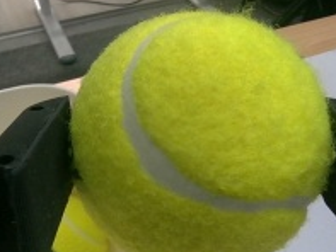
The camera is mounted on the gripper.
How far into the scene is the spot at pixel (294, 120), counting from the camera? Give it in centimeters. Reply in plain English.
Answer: The distance between the lens and the spot at pixel (294, 120) is 9 centimeters.
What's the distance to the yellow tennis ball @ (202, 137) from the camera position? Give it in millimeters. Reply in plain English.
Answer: From the viewpoint of this photo, the yellow tennis ball @ (202, 137) is 83 millimeters away.
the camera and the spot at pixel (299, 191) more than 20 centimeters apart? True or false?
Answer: false
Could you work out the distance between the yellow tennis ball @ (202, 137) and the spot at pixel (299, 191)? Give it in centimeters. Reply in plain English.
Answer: The distance separating the yellow tennis ball @ (202, 137) and the spot at pixel (299, 191) is roughly 3 centimeters.
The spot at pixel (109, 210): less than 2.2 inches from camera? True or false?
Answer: false
